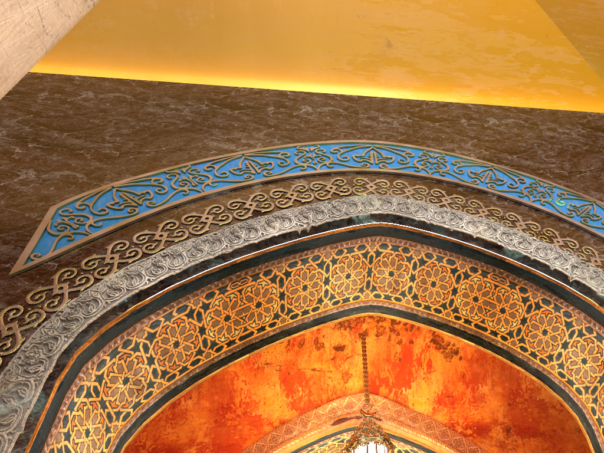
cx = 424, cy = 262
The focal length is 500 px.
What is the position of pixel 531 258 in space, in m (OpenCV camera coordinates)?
(0.83, -0.03, 3.87)

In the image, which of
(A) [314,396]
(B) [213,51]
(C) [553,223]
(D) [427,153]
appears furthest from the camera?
(A) [314,396]

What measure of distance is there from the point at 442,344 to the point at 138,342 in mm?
3947

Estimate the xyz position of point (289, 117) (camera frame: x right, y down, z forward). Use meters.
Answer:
(-1.37, -1.46, 5.05)

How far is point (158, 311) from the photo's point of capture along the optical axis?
329cm

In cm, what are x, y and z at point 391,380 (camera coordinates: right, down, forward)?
(-37, 151, 643)

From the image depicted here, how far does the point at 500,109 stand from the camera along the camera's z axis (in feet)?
19.3

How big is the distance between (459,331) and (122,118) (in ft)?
12.1

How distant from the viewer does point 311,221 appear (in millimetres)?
3794

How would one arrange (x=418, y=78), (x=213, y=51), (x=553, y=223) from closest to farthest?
(x=553, y=223) → (x=213, y=51) → (x=418, y=78)

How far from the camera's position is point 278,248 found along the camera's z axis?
3.71 m

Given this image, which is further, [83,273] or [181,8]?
[181,8]

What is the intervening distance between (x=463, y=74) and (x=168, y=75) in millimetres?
3224

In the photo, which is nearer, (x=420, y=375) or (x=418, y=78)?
(x=418, y=78)

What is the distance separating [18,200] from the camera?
363 centimetres

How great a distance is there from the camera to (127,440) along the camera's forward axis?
141 inches

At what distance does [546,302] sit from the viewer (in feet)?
13.2

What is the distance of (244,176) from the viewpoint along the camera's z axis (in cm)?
423

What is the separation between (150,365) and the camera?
349cm

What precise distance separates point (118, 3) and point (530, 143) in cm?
439

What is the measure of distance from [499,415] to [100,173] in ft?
17.0

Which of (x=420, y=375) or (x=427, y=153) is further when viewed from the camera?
(x=420, y=375)

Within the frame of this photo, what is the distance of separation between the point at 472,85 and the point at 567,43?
3.94ft
